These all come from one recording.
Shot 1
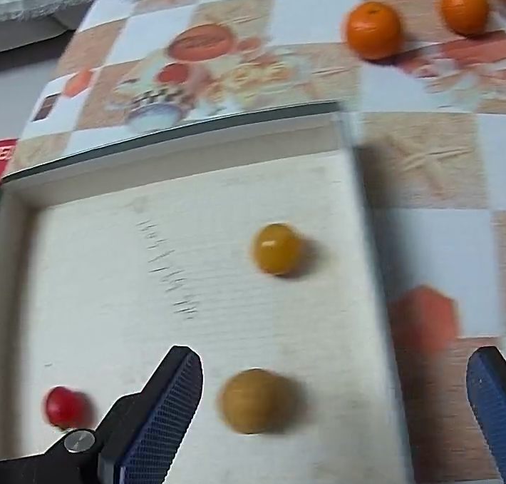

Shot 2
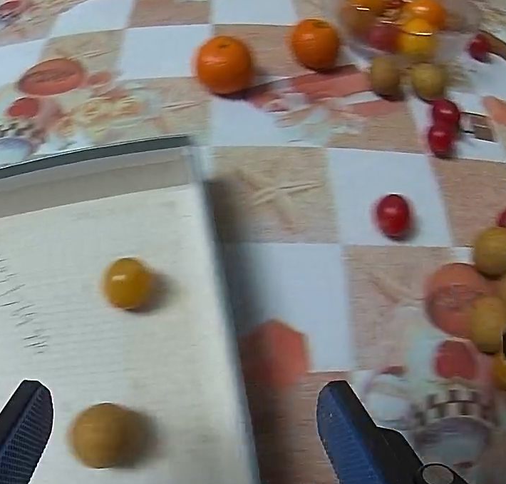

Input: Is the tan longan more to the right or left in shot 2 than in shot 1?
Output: left
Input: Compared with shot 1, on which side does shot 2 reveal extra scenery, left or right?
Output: right
